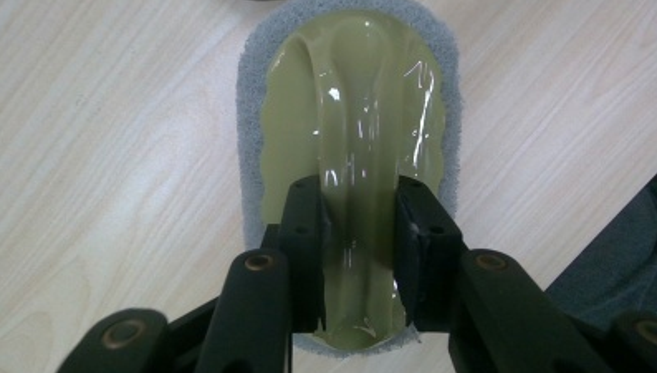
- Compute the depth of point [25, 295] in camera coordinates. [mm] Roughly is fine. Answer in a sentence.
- I'd estimate 211 millimetres.
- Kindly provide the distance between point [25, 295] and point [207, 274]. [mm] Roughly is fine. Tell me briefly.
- Approximately 108 millimetres.
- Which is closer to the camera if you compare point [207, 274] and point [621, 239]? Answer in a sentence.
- Pretty sure it's point [207, 274].
